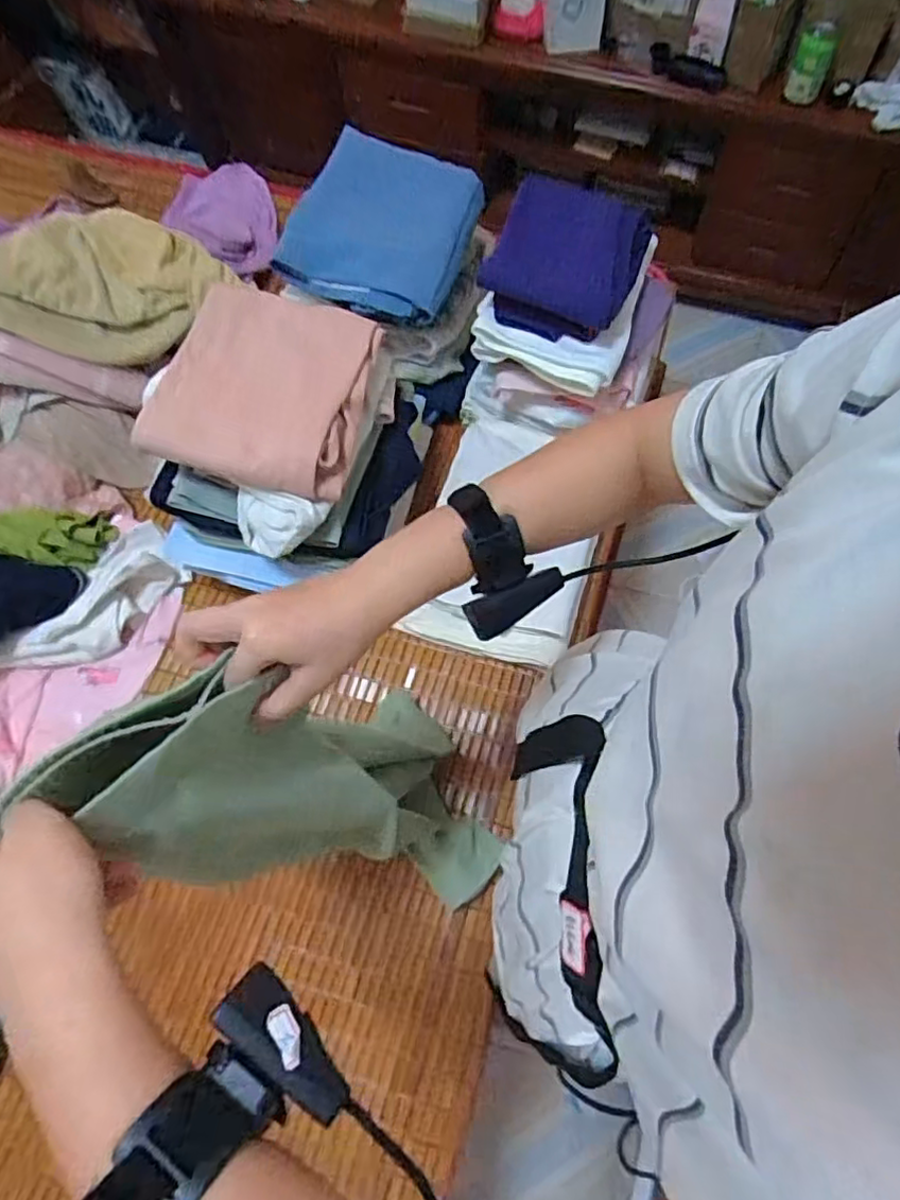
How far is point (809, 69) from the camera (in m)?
1.190
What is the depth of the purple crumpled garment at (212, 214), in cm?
115.6
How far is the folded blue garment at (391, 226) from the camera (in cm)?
91.6
